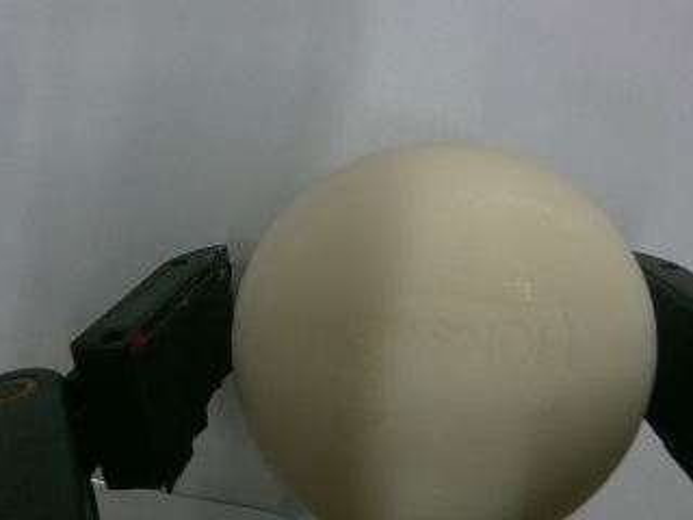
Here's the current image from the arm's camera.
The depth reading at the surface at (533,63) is 9.9 cm.
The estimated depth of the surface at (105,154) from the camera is 10.5 cm.
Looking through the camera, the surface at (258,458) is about 11.1 cm away.
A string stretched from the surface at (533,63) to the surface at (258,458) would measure 10.8 cm.
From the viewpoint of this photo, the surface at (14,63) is 10.4 cm away.
